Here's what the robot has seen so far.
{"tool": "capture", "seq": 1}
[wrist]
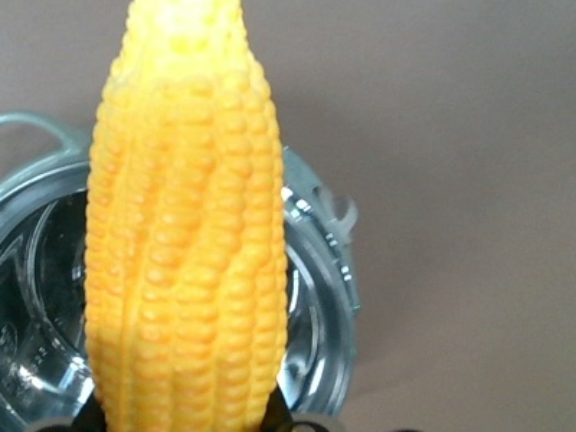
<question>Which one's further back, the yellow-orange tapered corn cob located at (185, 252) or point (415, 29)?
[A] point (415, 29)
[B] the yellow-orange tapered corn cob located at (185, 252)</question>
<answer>A</answer>
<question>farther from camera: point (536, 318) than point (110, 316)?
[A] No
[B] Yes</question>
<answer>B</answer>
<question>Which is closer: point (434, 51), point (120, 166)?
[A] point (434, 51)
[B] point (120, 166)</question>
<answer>B</answer>
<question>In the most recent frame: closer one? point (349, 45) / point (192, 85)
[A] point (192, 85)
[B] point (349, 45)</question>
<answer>A</answer>
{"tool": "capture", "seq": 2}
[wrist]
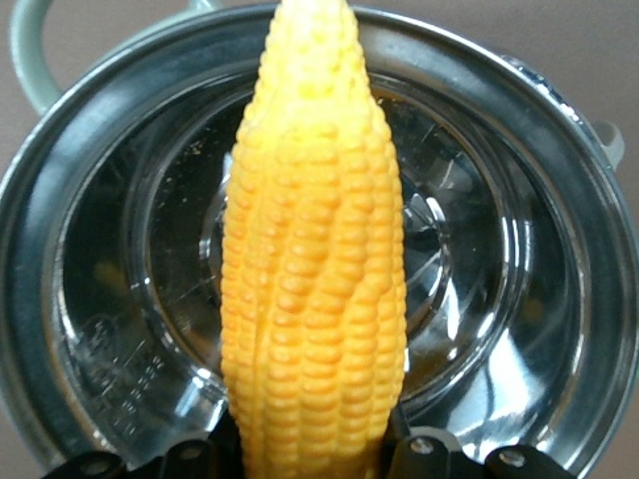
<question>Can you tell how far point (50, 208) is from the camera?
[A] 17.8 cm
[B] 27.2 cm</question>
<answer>A</answer>
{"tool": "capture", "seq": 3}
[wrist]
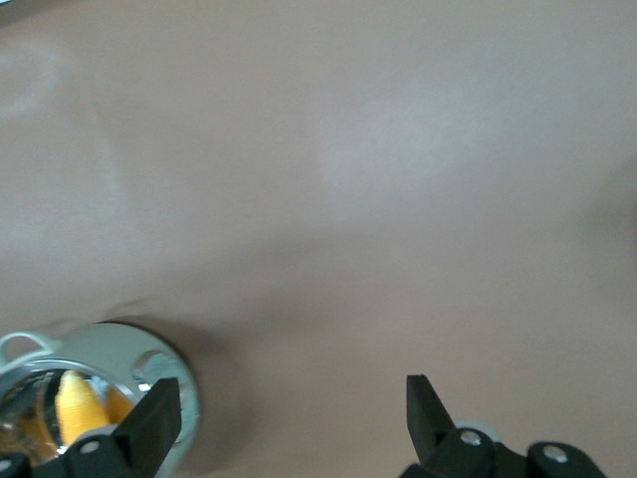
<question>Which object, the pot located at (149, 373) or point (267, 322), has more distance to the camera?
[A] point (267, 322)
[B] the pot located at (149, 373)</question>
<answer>A</answer>
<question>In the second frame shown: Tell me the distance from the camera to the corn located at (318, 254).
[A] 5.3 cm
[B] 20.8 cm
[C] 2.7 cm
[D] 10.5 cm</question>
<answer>D</answer>
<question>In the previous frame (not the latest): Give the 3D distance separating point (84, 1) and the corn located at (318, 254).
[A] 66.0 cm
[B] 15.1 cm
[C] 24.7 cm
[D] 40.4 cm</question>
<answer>C</answer>
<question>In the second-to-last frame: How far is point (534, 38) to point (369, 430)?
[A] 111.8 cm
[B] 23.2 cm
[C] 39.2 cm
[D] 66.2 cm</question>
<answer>B</answer>
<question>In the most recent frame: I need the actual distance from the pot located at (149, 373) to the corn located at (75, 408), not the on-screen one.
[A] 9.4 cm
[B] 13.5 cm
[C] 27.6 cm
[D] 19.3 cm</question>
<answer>A</answer>
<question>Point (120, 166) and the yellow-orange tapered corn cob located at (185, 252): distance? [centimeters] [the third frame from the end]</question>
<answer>2.1 cm</answer>
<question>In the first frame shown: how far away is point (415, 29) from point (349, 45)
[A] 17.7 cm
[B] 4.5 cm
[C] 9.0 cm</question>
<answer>B</answer>
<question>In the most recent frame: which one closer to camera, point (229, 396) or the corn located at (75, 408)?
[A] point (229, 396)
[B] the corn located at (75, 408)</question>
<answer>B</answer>
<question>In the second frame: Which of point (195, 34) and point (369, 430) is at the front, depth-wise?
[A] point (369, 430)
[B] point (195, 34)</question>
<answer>A</answer>
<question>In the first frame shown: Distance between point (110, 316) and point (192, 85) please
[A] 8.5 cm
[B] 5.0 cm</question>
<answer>B</answer>
